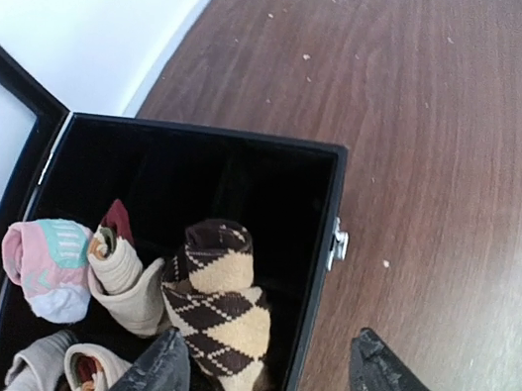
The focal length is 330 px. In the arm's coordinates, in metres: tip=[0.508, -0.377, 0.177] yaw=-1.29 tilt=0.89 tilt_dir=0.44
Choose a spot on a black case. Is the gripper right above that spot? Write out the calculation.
Black case: pixel (178, 175)
Where the gripper would land: (297, 335)
Gap right in the image ~ -0.094 m
Gap up in the image ~ 0.117 m
Image right, in the arm's axes = (cos(yaw), sin(yaw)) = (cos(-1.29), sin(-1.29)) = (0.277, -0.961)
Image up, in the arm's axes = (-sin(yaw), cos(yaw)) = (0.961, 0.277)
Move = gap right * image right + gap up * image up = -0.094 * (0.277, -0.961) + 0.117 * (0.961, 0.277) = (0.086, 0.123) m
New position = tip + move = (0.508, -0.377) + (0.086, 0.123) = (0.594, -0.254) m
Distance to move = sqrt(0.086**2 + 0.123**2) = 0.150 m
Lined up (within 0.02 m)? 0.150 >= 0.02, so no
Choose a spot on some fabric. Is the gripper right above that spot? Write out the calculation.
Fabric: pixel (220, 312)
Where the gripper would land: (297, 335)
Gap right in the image ~ -0.043 m
Gap up in the image ~ 0.012 m
Image right, in the arm's axes = (cos(yaw), sin(yaw)) = (cos(-1.29), sin(-1.29)) = (0.277, -0.961)
Image up, in the arm's axes = (-sin(yaw), cos(yaw)) = (0.961, 0.277)
Move = gap right * image right + gap up * image up = -0.043 * (0.277, -0.961) + 0.012 * (0.961, 0.277) = (0.000, 0.045) m
New position = tip + move = (0.508, -0.377) + (0.000, 0.045) = (0.508, -0.332) m
Distance to move = sqrt(0.000**2 + 0.045**2) = 0.045 m
Lined up (within 0.02 m)? 0.045 >= 0.02, so no
